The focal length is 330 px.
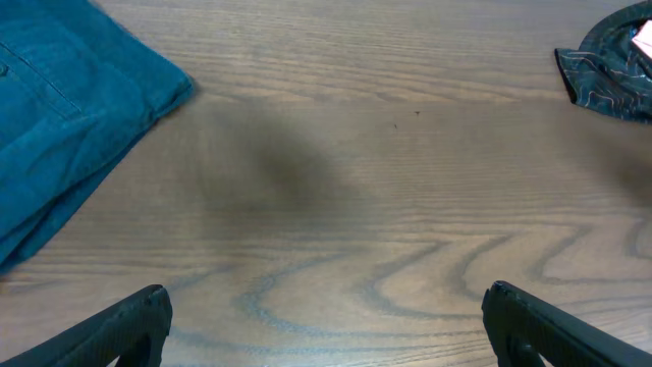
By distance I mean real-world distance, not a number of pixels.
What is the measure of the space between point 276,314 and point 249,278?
0.04m

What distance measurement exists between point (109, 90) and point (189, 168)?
0.10 meters

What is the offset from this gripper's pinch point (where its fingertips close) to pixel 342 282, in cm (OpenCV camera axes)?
(1.5, 6.1, 22.4)

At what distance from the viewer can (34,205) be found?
9.80 inches

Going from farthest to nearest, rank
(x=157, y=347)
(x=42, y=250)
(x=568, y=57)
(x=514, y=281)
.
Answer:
1. (x=568, y=57)
2. (x=514, y=281)
3. (x=42, y=250)
4. (x=157, y=347)

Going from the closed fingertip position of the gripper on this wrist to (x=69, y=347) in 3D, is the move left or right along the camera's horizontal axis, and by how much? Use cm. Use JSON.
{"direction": "left", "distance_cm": 4.8}

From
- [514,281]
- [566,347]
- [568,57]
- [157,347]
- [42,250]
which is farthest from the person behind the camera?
[568,57]

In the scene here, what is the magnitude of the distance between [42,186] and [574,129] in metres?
0.60

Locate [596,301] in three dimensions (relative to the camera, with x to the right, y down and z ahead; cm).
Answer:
(29.4, 12.8, 35.9)

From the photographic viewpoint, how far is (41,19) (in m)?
0.31

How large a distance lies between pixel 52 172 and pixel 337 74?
0.998ft

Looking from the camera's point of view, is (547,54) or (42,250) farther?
(547,54)

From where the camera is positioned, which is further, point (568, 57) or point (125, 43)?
point (568, 57)

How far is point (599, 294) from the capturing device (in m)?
0.36

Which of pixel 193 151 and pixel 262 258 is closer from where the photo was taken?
pixel 262 258

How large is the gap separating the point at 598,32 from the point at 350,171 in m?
0.49

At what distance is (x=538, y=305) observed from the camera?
77mm

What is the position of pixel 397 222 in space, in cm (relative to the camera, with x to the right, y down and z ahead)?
(7.4, 4.1, 35.2)

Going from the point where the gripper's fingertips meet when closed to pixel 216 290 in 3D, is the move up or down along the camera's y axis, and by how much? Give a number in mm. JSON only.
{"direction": "down", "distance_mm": 61}

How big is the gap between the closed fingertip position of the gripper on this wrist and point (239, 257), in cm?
23.4

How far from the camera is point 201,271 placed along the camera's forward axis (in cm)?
30.0

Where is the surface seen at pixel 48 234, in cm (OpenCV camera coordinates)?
(-24.4, 4.4, 28.5)

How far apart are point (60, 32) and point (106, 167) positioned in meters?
0.13

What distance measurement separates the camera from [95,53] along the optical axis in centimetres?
30.7

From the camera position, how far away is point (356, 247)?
334 mm

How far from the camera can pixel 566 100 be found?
18.54 inches

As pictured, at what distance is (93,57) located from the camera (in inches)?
12.03
